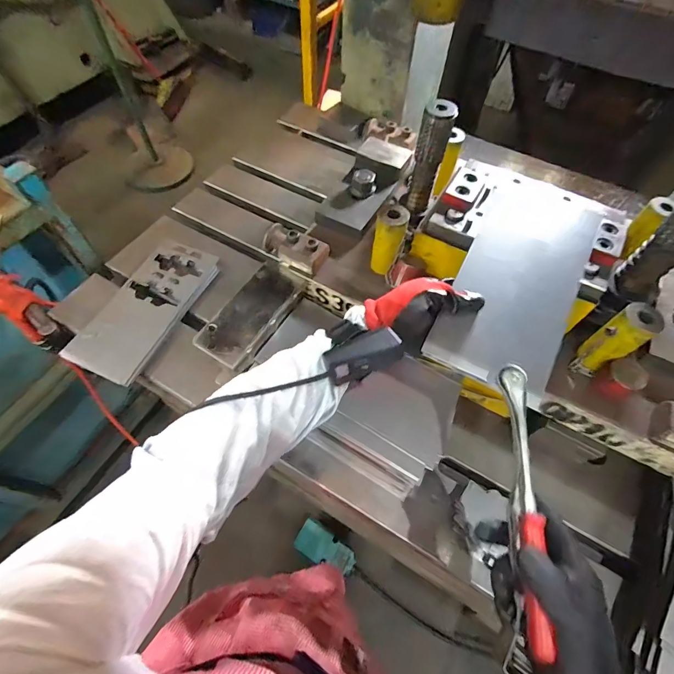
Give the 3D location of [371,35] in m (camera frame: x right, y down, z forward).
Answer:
(0.076, -0.655, 0.822)

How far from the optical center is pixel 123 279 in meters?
0.685

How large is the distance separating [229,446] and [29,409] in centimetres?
100.7

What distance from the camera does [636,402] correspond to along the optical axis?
464 millimetres

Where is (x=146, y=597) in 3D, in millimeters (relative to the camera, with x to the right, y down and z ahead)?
(-118, 161, 233)

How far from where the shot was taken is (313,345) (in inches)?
14.62

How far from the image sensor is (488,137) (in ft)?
7.161

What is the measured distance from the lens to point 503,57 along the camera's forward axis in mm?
1893

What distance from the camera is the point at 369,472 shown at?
0.517m

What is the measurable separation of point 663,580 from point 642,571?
0.088 feet

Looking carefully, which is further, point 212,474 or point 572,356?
point 572,356

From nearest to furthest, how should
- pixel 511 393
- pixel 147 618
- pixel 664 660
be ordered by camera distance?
1. pixel 147 618
2. pixel 511 393
3. pixel 664 660

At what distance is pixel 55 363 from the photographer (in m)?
1.046

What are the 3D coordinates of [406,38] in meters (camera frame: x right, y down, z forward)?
(0.147, -0.630, 0.795)

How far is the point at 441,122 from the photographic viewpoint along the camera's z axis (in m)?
0.455

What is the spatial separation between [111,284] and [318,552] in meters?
0.970

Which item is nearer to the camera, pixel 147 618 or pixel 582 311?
pixel 147 618

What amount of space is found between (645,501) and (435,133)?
1.831ft

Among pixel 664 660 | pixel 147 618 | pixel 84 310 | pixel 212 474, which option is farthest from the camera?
pixel 84 310

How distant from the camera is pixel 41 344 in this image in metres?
0.712

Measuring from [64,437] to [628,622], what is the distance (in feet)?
4.504

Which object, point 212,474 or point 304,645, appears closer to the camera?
point 212,474

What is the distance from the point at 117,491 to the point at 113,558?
0.063 m
